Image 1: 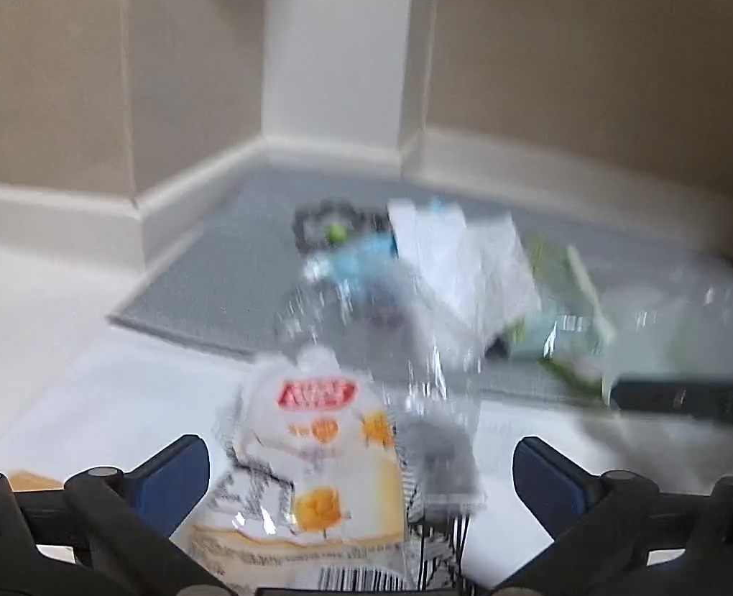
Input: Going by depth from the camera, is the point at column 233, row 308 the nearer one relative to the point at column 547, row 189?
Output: Yes.
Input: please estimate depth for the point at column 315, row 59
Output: 53.8 cm.
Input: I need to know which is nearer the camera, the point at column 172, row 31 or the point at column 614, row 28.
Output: The point at column 172, row 31.
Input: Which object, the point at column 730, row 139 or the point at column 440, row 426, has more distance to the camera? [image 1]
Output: The point at column 730, row 139.
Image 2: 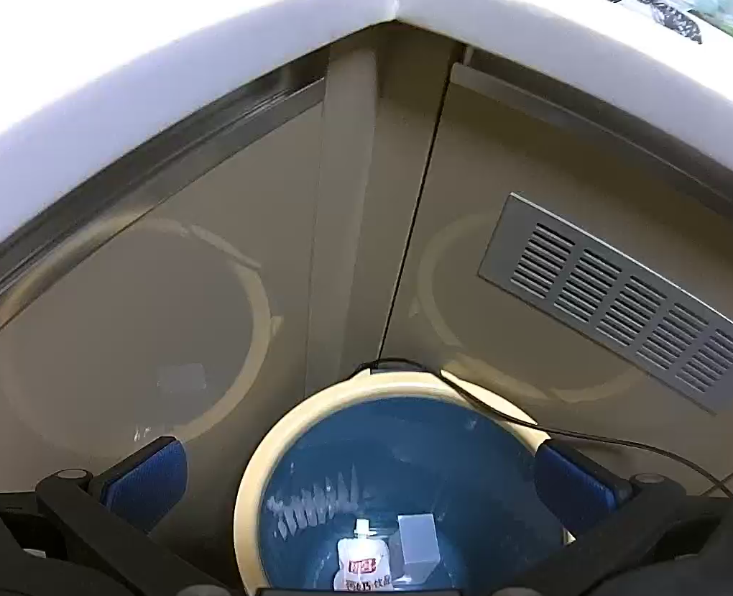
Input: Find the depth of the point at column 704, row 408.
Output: 34.3 cm.
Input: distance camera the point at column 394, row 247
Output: 42.5 cm.
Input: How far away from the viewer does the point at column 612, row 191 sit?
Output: 29.3 cm.
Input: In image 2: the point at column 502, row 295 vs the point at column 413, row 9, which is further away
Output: The point at column 502, row 295.
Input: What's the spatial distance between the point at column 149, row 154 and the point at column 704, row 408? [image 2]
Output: 39.3 cm.
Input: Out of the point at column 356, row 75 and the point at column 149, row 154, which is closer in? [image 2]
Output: The point at column 149, row 154.
